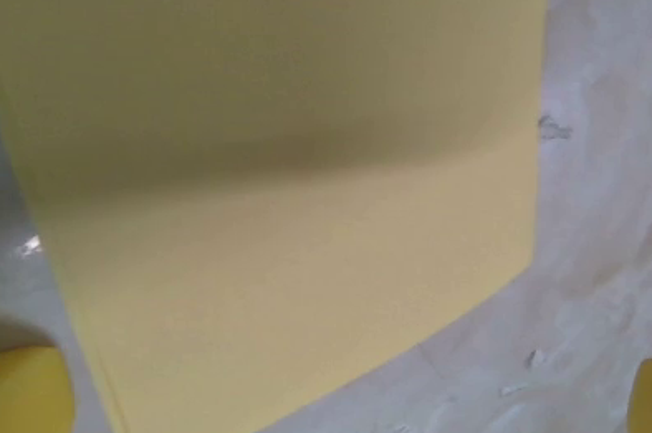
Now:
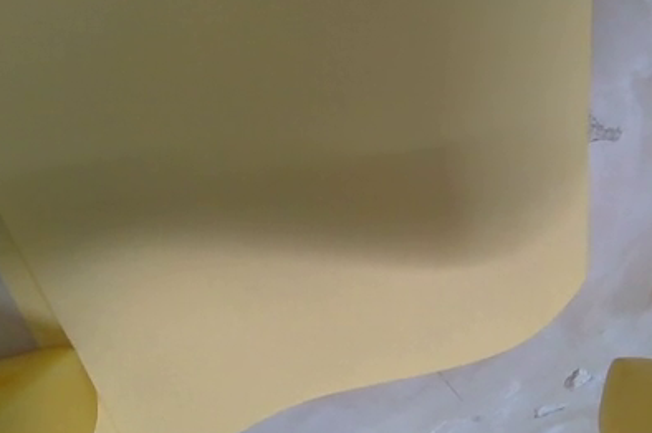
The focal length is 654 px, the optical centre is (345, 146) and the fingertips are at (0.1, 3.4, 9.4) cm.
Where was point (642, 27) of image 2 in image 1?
[589, 38]
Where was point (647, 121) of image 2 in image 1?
[592, 122]
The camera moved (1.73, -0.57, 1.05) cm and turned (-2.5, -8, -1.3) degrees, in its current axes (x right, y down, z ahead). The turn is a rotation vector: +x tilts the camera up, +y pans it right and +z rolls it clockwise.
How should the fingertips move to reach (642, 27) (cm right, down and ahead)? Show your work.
Same point in image 1: (589, 38)
Lens distortion: small
With the camera's turn undone = (589, 38) rotated by (2.5, 8, 1.3) degrees = (705, 7)
Shift in x = 705 − 642 = 63 px
Pixels from centre = 705 − 345 = 360 px
Depth = (focal length × move right − pixels from centre × move ahead) ÷ shift = (654 × 1.73 − 360 × 1.05) ÷ 63 = (1131.42 − 378) ÷ 63 = 753.42 ÷ 63 = 12.0 cm
Right of the camera = (x − centre x) × depth ÷ focal length = (642 − 345) × 12.0 ÷ 654 = 5.4 cm
Down from the camera = (y − centre y) × depth ÷ focal length = (27 − 146) × 12.0 ÷ 654 = -2.2 cm
Offset = (right, down, depth) − fingertips = (5.4, -2.2, 12.0) − (0.1, 3.4, 9.4) = (5.3, -5.6, 2.6) cm
Is that point where the fingertips would close? no
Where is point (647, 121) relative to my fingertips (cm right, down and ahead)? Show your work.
Same point in image 1: (592, 122)
Lens distortion: small
With the camera's turn undone = (592, 122) rotated by (2.5, 8, 1.3) degrees = (705, 98)
Shift in x = 705 − 647 = 58 px
Pixels from centre = 705 − 345 = 360 px
Depth = (focal length × move right − pixels from centre × move ahead) ÷ shift = (654 × 1.73 − 360 × 1.05) ÷ 58 = (1131.42 − 378) ÷ 58 = 753.42 ÷ 58 = 13.0 cm
Right of the camera = (x − centre x) × depth ÷ focal length = (647 − 345) × 13.0 ÷ 654 = 6.0 cm
Down from the camera = (y − centre y) × depth ÷ focal length = (121 − 146) × 13.0 ÷ 654 = -0.5 cm
Offset = (right, down, depth) − fingertips = (6.0, -0.5, 13.0) − (0.1, 3.4, 9.4) = (5.9, -3.9, 3.6) cm
Is that point where the fingertips would close? no
